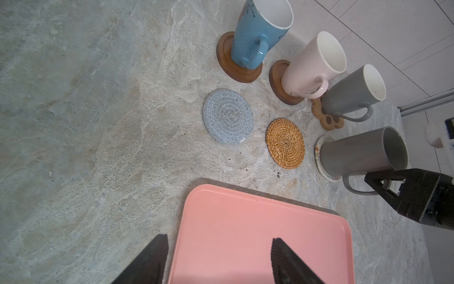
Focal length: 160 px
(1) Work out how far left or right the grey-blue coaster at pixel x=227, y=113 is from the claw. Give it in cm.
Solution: 2.0cm right
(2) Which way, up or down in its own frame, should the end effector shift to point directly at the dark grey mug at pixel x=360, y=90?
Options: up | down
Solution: up
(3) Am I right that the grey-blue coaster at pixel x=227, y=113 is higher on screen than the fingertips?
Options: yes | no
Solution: yes
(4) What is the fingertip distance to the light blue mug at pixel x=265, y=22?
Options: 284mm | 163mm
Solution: 284mm
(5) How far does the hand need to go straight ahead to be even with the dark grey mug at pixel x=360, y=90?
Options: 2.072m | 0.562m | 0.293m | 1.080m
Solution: 0.293m
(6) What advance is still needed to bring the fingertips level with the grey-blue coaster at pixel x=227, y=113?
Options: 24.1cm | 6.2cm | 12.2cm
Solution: 24.1cm
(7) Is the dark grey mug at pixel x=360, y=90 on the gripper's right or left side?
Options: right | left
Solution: right
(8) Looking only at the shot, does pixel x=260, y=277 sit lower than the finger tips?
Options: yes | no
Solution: yes
